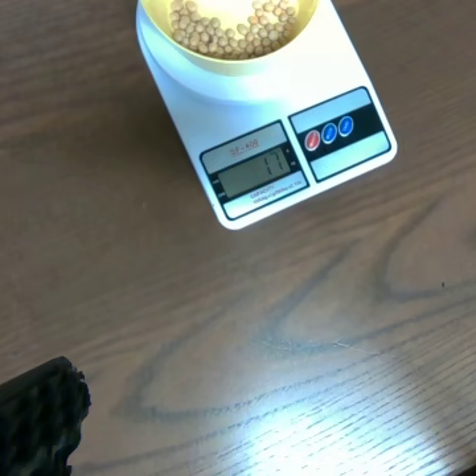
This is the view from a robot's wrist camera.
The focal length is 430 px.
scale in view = Yes
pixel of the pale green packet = Pale green packet not visible
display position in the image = x=255, y=168
